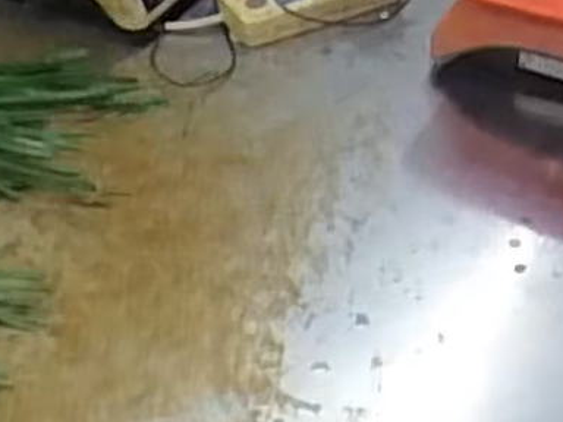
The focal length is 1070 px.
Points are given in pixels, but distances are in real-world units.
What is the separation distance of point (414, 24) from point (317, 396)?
47.4cm

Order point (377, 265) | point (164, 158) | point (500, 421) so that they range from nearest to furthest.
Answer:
point (500, 421) < point (377, 265) < point (164, 158)

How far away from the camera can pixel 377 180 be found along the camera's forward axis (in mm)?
929

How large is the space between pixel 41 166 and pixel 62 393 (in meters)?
0.250

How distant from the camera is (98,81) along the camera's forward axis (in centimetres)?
104.3

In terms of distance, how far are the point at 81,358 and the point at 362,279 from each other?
22.3 centimetres

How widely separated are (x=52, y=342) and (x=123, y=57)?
0.355m

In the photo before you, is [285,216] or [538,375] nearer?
[538,375]

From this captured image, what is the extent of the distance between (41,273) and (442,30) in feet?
1.349

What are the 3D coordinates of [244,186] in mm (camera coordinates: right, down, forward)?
(-32, -21, 938)

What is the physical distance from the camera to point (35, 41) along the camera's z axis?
1.207 m

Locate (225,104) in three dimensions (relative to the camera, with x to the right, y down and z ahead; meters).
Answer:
(-0.054, -0.103, 1.034)

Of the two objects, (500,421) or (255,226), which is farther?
(255,226)

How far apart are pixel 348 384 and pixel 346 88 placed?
0.377 meters

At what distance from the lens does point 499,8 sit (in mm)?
913

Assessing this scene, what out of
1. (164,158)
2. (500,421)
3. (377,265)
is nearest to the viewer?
(500,421)

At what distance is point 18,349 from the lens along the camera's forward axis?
2.715ft

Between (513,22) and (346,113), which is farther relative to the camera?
(346,113)

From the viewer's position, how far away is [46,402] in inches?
31.26

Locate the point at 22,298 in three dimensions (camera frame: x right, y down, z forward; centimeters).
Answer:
(-20.3, 6.8, 85.1)

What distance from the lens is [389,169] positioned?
0.937 meters

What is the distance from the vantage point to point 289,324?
2.692 ft

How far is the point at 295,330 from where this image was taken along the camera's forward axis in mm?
816
